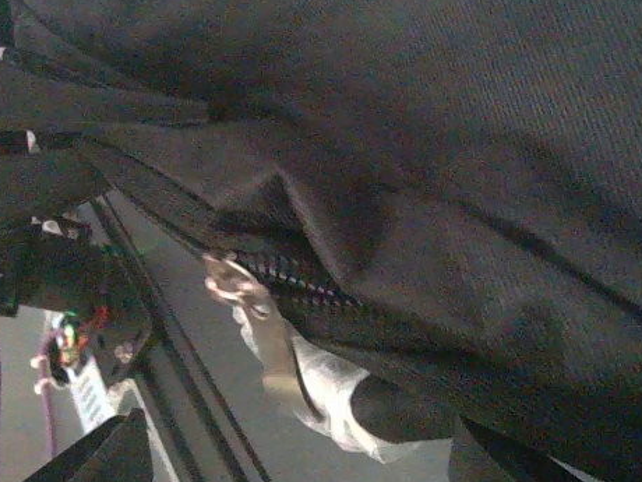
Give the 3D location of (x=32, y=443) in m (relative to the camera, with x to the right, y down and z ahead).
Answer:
(-0.261, 0.184, 0.473)

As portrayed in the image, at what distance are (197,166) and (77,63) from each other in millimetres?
84

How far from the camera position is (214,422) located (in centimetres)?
34.3

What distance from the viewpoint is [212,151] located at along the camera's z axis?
0.11 meters

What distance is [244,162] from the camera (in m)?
0.11

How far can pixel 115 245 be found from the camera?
0.47 metres

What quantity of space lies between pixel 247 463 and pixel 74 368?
0.728ft

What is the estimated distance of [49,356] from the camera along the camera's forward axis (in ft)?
1.61

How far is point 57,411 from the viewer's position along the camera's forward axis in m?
0.46

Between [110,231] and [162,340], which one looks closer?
[162,340]

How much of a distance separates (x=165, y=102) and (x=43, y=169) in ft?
0.10

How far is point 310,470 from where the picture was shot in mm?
289

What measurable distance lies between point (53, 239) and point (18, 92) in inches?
13.50

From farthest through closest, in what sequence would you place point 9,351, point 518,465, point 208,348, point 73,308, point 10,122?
point 9,351
point 73,308
point 208,348
point 10,122
point 518,465

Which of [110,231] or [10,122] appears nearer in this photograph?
[10,122]

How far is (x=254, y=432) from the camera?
0.32 meters

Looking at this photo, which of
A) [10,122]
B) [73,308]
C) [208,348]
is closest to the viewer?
[10,122]

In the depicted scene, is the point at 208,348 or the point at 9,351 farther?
the point at 9,351

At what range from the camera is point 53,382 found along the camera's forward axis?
47.2 centimetres

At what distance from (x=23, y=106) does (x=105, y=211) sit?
0.41 meters

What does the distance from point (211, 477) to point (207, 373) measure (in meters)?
0.07

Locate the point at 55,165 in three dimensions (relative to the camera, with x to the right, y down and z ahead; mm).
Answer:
(-59, -17, 117)

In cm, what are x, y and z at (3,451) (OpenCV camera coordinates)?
(-30.7, 20.4, 50.2)
